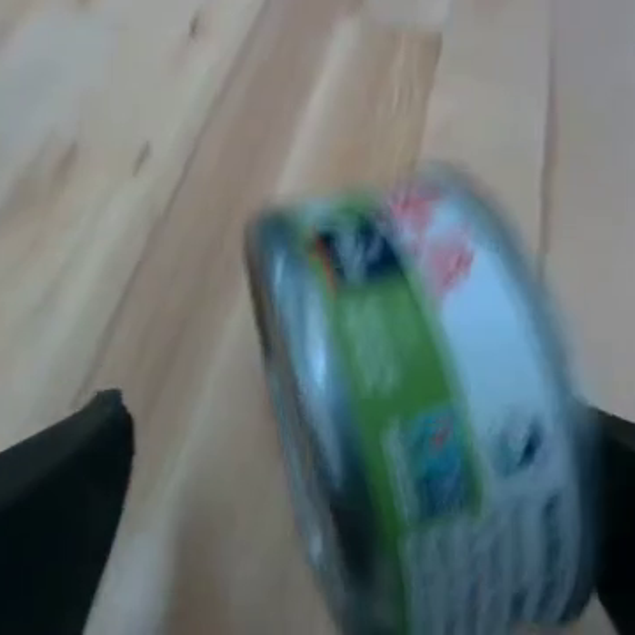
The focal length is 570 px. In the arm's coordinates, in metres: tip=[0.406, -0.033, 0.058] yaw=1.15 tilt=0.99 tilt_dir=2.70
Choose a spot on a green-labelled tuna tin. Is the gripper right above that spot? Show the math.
Green-labelled tuna tin: pixel (440, 448)
Going straight down, the gripper lands at: (331, 422)
Error right in the image: about 0.009 m
Error up in the image: about -0.020 m
Image right, in the arm's axes = (cos(yaw), sin(yaw)) = (cos(1.15), sin(1.15)) = (0.408, 0.913)
Image up, in the arm's axes = (-sin(yaw), cos(yaw)) = (-0.913, 0.408)
Move = error right * image right + error up * image up = 0.009 * (0.408, 0.913) + (-0.020) * (-0.913, 0.408) = (0.022, 0.000) m
New position = tip + move = (0.406, -0.033) + (0.022, 0.000) = (0.428, -0.033) m
Distance to move = sqrt(0.022^2 + 0.000^2) = 0.022 m
Lined up (within 0.02 m)? 0.022 >= 0.02, so no
